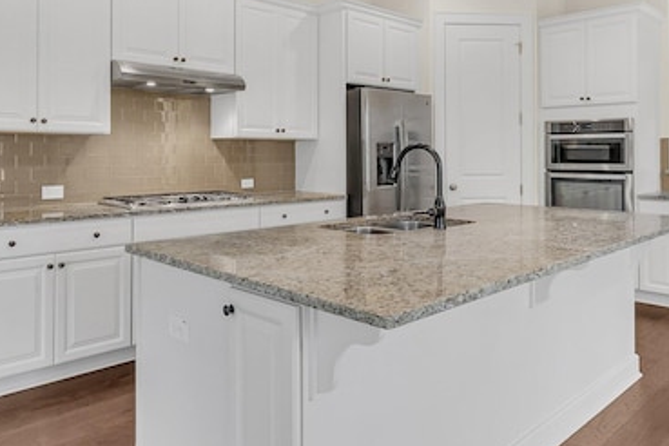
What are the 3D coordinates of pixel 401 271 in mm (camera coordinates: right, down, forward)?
(181, 125, 1611)

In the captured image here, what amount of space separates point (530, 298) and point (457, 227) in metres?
0.42

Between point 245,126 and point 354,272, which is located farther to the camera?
point 245,126

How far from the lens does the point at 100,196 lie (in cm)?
365

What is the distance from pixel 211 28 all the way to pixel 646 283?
3.75 metres

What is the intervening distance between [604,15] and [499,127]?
119 cm

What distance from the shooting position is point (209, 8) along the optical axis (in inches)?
145

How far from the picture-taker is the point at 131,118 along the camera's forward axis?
12.4 ft

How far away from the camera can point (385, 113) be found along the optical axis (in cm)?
447

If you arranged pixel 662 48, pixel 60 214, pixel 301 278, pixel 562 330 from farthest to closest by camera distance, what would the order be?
pixel 662 48
pixel 60 214
pixel 562 330
pixel 301 278

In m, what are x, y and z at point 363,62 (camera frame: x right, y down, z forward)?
(0.22, -1.24, 4.44)

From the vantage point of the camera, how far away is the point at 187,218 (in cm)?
342

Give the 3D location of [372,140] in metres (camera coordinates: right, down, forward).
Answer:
(0.29, -0.63, 4.40)

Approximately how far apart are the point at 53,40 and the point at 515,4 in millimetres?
3638

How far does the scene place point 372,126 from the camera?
14.4 ft

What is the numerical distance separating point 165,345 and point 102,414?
1064mm

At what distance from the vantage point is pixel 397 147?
4606mm

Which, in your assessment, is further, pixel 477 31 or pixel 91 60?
pixel 477 31

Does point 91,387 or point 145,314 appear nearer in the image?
point 145,314

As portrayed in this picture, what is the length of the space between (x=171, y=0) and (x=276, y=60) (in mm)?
941

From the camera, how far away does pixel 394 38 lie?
467 cm

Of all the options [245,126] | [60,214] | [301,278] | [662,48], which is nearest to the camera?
[301,278]

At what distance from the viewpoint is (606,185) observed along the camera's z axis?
4715mm
